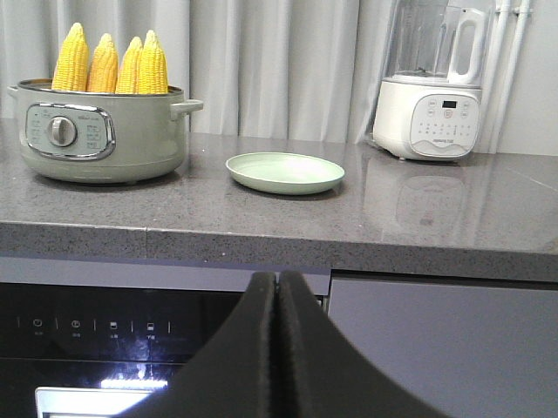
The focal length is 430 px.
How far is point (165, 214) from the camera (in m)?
0.552
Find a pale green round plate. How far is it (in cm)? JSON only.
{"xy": [282, 173], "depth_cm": 75.9}
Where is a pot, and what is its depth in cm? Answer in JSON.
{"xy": [82, 137], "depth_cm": 57.7}
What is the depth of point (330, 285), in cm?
55.1
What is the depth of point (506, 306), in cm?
56.4
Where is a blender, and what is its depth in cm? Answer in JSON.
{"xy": [429, 100], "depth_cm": 89.2}
